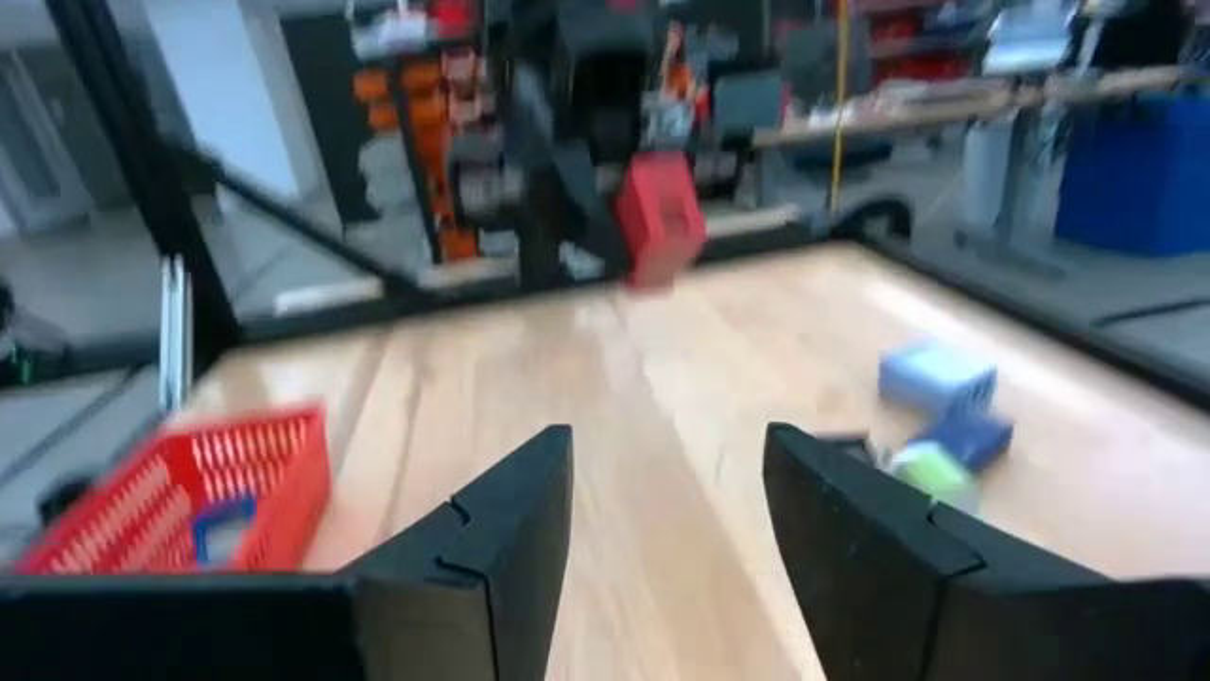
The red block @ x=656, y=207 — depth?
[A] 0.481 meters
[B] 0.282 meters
[B]
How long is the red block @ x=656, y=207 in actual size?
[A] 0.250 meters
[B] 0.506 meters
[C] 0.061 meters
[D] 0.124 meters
[C]
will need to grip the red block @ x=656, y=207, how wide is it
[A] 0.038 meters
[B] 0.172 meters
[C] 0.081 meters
[A]
